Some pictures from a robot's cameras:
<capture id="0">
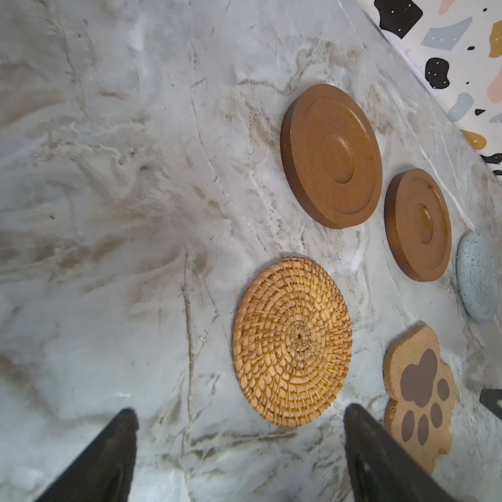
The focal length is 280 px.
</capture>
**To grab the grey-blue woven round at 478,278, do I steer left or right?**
right

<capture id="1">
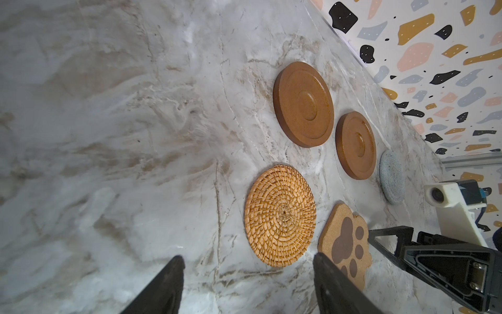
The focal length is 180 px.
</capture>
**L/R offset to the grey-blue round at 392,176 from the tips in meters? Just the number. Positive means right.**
+0.297

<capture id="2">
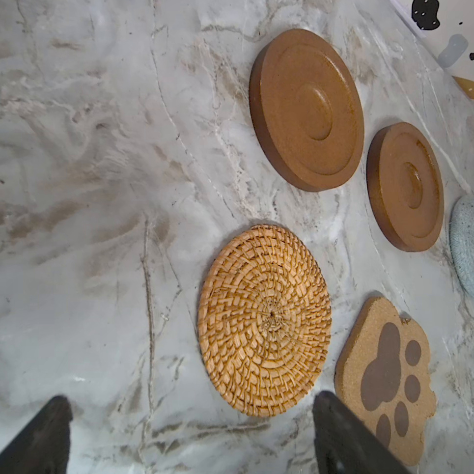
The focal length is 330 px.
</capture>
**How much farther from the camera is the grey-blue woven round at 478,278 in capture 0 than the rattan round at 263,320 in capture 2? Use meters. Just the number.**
0.151

